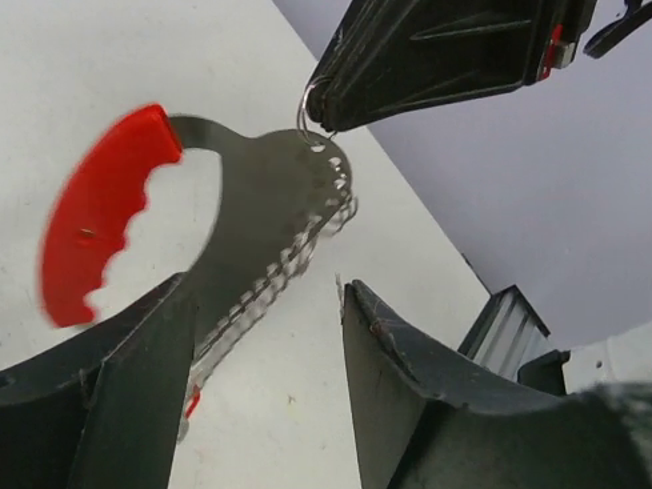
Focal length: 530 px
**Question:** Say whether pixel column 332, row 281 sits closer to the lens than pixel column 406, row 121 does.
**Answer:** Yes.

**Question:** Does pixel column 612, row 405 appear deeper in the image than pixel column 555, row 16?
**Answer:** No.

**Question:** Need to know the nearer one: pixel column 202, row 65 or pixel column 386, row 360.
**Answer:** pixel column 386, row 360

